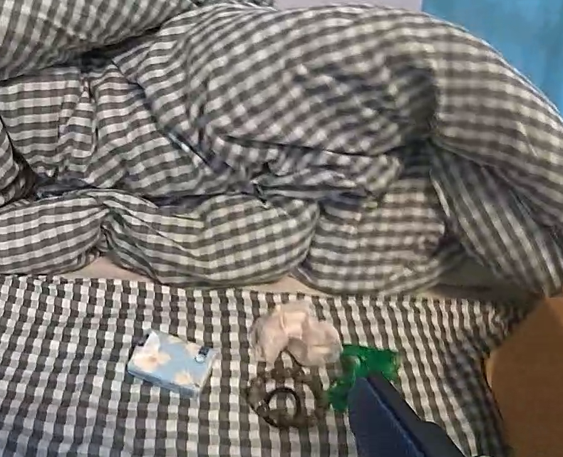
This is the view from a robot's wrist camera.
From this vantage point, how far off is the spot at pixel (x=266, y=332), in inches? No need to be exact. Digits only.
17

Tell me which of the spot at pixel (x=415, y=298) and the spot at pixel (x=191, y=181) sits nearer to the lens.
spot at pixel (x=191, y=181)

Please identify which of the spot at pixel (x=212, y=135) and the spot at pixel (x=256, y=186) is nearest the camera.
spot at pixel (x=212, y=135)

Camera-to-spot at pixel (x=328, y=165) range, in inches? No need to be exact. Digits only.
19

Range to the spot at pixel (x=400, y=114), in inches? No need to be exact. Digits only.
18

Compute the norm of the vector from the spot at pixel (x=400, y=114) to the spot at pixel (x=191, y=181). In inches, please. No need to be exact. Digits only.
10

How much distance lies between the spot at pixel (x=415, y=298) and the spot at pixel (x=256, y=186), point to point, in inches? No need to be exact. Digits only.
10

